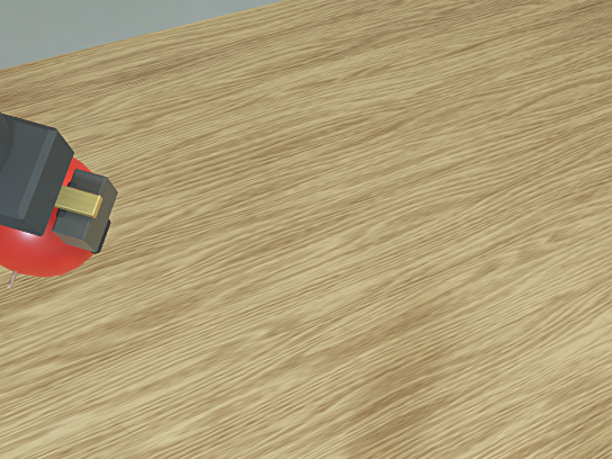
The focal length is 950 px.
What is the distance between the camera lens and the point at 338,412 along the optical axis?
871 millimetres

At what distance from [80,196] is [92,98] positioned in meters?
0.666

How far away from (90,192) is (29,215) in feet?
0.139

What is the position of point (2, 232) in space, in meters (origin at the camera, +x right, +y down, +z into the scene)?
(-0.160, 0.001, 0.498)

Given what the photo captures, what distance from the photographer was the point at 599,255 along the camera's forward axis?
1058mm

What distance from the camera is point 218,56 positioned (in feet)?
3.845

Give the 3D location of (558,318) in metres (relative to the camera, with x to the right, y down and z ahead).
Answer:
(0.263, 0.093, 0.989)

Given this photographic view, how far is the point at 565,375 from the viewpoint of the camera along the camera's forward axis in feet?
3.092

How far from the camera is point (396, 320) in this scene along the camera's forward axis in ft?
3.122

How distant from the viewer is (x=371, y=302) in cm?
96.1

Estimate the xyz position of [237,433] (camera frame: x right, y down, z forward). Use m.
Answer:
(-0.060, 0.181, 0.839)

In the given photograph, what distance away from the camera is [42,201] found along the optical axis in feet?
1.405

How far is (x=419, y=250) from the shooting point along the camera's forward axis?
1018mm

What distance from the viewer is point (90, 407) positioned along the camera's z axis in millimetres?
831
